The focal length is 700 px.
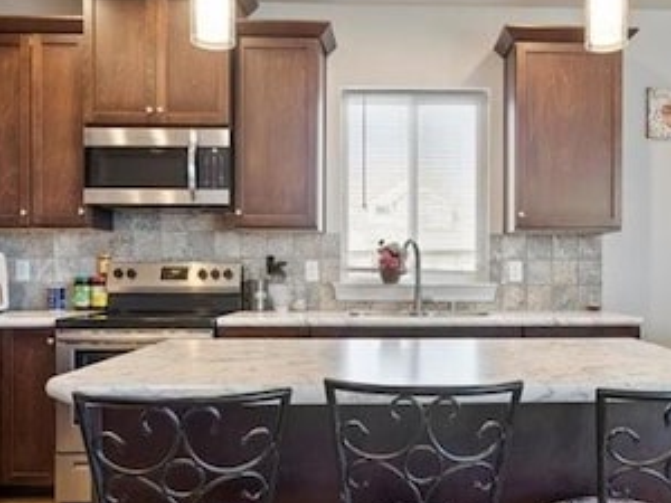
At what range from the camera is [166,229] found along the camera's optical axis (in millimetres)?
4158

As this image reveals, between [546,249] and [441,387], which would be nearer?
[441,387]

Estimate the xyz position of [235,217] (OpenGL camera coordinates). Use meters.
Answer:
(-0.51, 0.18, -3.84)

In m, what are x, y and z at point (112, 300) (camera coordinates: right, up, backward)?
(-1.21, -0.28, -4.06)

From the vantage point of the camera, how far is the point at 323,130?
12.9 feet

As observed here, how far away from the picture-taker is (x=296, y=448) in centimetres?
176

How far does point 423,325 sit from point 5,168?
2.36 metres

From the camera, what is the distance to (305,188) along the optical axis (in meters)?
3.79

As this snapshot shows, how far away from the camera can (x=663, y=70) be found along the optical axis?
401 cm

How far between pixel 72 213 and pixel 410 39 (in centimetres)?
211

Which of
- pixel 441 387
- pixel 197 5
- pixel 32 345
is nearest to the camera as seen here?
pixel 441 387

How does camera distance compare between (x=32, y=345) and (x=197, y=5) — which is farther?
(x=32, y=345)

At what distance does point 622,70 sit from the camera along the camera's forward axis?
3.78 metres

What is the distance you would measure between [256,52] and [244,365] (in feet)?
7.95

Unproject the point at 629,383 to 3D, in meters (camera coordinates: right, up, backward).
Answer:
(0.67, -0.30, -1.50)

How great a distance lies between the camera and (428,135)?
162 inches

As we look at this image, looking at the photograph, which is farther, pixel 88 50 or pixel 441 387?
pixel 88 50

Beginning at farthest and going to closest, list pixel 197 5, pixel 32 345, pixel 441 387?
pixel 32 345 → pixel 197 5 → pixel 441 387

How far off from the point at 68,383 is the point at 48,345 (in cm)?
214

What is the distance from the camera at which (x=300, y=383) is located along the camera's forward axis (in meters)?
1.58

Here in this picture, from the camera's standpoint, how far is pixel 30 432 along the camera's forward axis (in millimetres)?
3631

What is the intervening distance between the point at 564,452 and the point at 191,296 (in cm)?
272

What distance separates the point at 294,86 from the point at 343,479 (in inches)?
110
